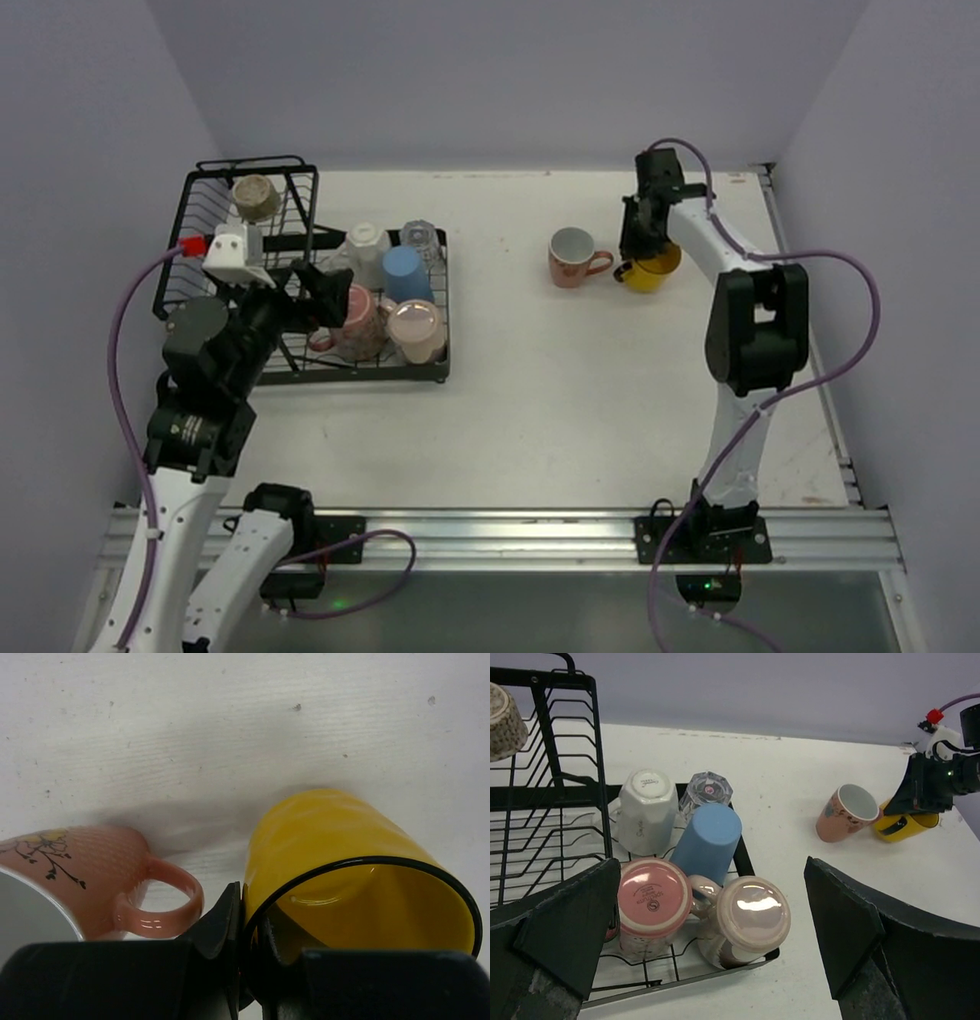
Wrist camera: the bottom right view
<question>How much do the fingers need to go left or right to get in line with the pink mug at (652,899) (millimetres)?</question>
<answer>Left 65mm.</answer>
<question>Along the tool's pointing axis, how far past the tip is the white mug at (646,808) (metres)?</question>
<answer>0.192m.</answer>
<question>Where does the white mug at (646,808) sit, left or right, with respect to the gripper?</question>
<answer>Left.</answer>
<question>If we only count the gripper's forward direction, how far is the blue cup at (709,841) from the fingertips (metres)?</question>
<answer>0.143m.</answer>
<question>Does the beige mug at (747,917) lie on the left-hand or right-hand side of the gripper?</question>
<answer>Right.</answer>
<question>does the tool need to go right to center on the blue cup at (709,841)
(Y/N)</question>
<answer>N.</answer>
